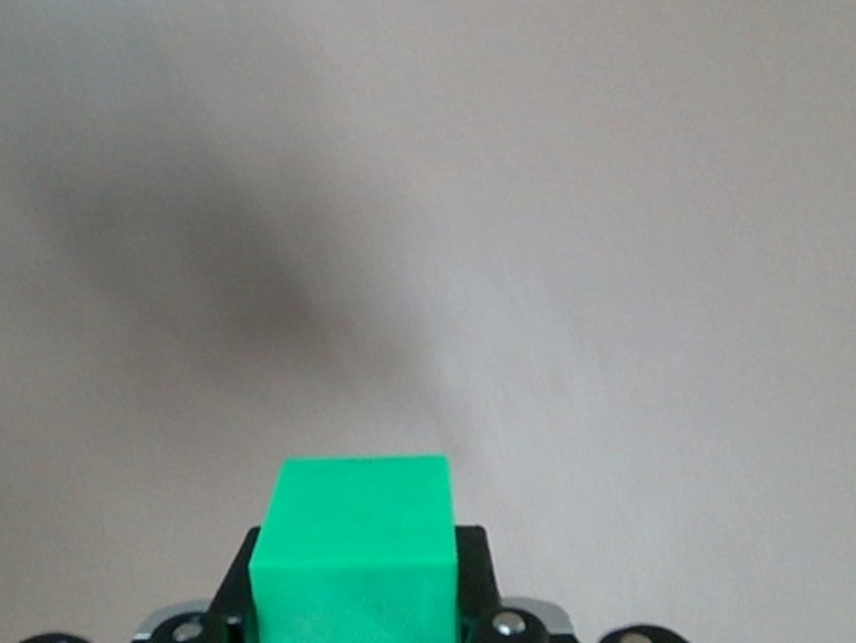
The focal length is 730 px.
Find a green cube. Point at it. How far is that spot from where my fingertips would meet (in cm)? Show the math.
Where the fingertips would meet: at (366, 564), depth ≈ 16.4 cm
Green cube: at (354, 564), depth ≈ 12.8 cm
Forward = object depth - fingertip depth = 12.8 - 16.4 = -3.6 cm
Right of the fingertips ≈ 0.0 cm
Down from the fingertips ≈ -1.3 cm
Total distance = √(forward² + right² + down²) = √((-3.6)² + 0.0² + (-1.3)²) = 3.8 cm
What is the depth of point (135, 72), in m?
0.27
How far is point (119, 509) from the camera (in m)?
0.27
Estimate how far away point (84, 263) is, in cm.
26.8
